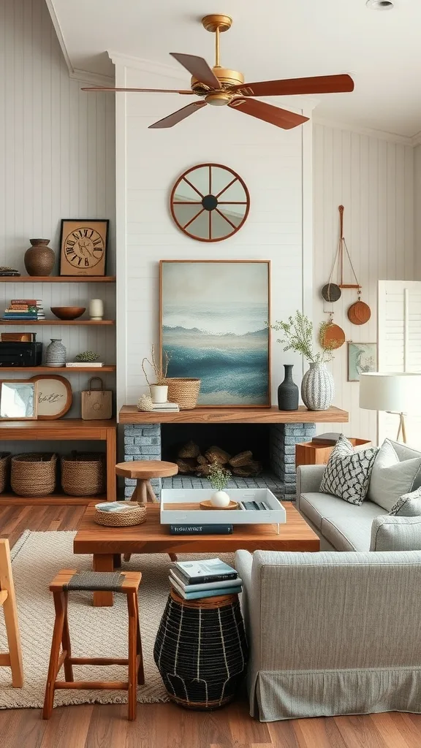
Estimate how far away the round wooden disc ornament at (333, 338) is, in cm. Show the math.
Endpoints: (331, 321), (331, 350)
Real span ≈ 25.8 cm
Span in pixels = 350 - 321 = 29 px
Focal length ≈ 730 px
Distance = focal length × real span / span in pixels = 730 × 25.8 / 29 = 649.4 cm
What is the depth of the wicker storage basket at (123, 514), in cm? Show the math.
Endpoints: (93, 515), (146, 514)
Real span ≈ 26.4 cm
Span in pixels = √((146 - 93)² + (515 - 514)²) = 53 px
Distance = focal length × real span / span in pixels = 730 × 26.4 / 53 = 363.6 cm
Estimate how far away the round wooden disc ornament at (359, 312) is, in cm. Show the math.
Endpoints: (359, 299), (359, 325)
Real span ≈ 23.5 cm
Span in pixels = 325 - 299 = 26 px
Distance = focal length × real span / span in pixels = 730 × 23.5 / 26 = 659.8 cm
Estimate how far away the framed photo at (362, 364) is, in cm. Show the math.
Endpoints: (357, 342), (357, 381)
Real span ≈ 35.1 cm
Span in pixels = 381 - 342 = 39 px
Distance = focal length × real span / span in pixels = 730 × 35.1 / 39 = 657.0 cm
